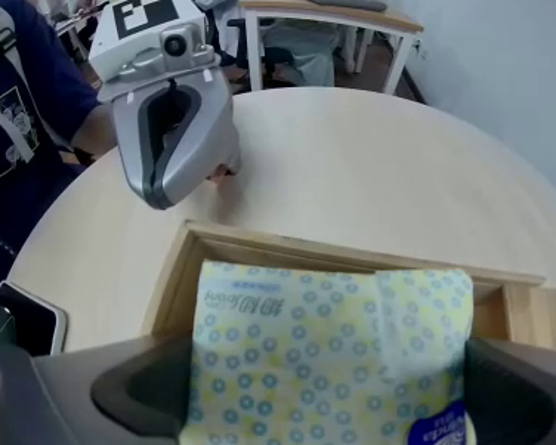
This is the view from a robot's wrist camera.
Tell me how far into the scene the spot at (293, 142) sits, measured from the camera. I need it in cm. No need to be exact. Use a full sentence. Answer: From the lens, the spot at (293, 142) is about 26 centimetres away.
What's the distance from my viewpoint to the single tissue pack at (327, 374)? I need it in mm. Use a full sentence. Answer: Relative to the camera, the single tissue pack at (327, 374) sits at a depth of 78 millimetres.
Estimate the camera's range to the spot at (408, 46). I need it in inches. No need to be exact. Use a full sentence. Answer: The camera is separated from the spot at (408, 46) by 28 inches.
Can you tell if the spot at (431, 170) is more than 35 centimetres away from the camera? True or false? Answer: false
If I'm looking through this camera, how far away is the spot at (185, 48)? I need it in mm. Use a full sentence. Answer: The distance between the lens and the spot at (185, 48) is 145 millimetres.
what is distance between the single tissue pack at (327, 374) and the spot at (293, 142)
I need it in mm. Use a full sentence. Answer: The actual distance between the single tissue pack at (327, 374) and the spot at (293, 142) is close to 240 millimetres.
